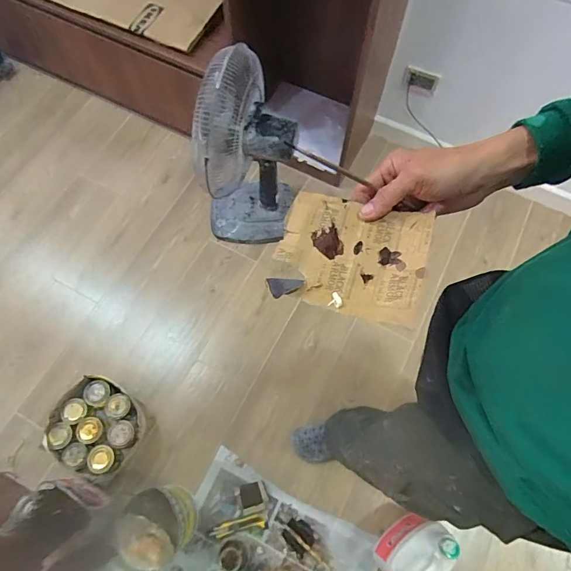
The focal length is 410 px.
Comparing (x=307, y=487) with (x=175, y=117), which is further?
(x=175, y=117)

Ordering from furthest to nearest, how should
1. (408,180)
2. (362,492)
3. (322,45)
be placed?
(322,45) → (362,492) → (408,180)

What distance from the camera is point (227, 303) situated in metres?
1.402

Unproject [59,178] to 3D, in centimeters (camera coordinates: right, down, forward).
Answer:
(-86.9, -41.2, 156.8)

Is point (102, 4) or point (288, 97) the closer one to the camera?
point (102, 4)

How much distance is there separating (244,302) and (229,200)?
370mm

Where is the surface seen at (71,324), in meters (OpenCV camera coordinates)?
(-0.695, 0.128, 1.326)

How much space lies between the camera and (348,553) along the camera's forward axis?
112.5 cm

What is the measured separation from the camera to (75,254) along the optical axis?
4.757ft

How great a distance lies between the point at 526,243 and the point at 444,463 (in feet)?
3.937

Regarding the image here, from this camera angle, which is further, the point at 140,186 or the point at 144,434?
the point at 140,186

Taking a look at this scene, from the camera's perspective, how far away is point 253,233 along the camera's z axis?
145.5cm

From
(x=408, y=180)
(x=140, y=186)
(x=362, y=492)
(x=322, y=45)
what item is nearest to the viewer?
(x=408, y=180)

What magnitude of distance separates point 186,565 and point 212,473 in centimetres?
23.8

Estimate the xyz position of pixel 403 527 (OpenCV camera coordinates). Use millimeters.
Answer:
(306, 626, 1053)

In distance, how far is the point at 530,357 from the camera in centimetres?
33.3

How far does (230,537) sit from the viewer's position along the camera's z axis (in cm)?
112.6

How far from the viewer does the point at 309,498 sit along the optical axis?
1.164 m

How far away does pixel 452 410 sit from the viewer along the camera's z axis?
0.474 m

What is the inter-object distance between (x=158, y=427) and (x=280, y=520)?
17.34 inches

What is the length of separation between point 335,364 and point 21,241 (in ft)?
3.924

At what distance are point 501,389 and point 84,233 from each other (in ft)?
4.879

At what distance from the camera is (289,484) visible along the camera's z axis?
1172mm
